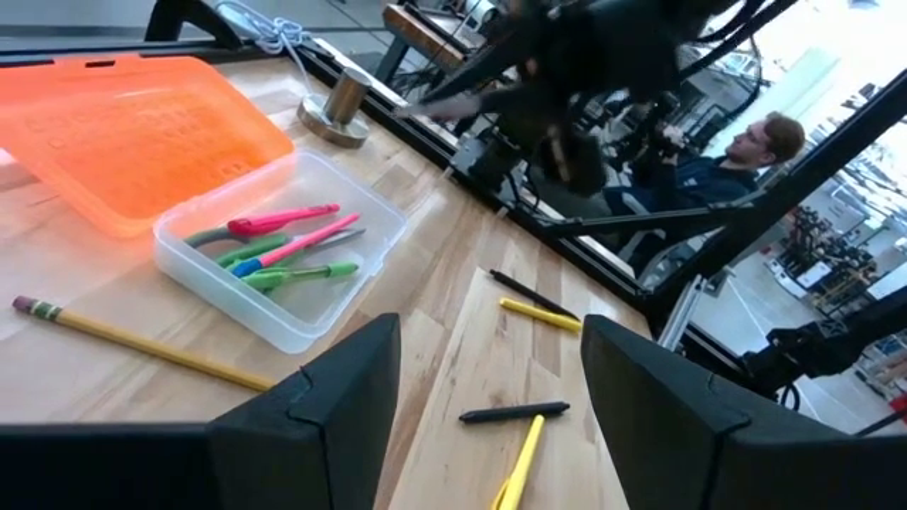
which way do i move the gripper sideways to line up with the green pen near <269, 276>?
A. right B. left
B.
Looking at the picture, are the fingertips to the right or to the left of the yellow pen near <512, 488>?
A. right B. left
B.
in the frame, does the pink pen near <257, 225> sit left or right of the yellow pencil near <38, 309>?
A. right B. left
A.
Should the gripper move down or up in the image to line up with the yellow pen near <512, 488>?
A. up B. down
B.
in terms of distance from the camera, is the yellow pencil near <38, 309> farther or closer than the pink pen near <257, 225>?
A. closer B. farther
A.
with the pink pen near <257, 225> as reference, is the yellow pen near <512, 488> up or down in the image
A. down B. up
A.
